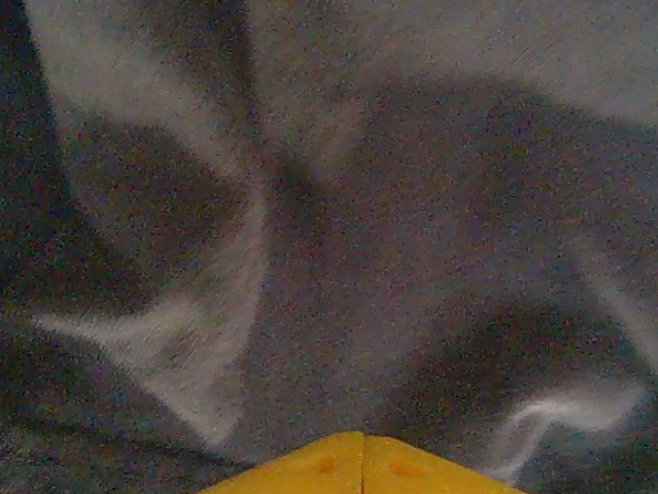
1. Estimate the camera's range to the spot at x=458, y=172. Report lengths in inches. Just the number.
5.6
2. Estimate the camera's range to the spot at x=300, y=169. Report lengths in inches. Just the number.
5.2
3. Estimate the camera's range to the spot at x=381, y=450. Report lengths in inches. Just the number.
3.3
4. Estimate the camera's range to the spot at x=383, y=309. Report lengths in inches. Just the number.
5.6
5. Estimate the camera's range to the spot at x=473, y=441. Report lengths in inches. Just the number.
5.4
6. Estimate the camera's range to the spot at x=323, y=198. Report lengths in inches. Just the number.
5.3
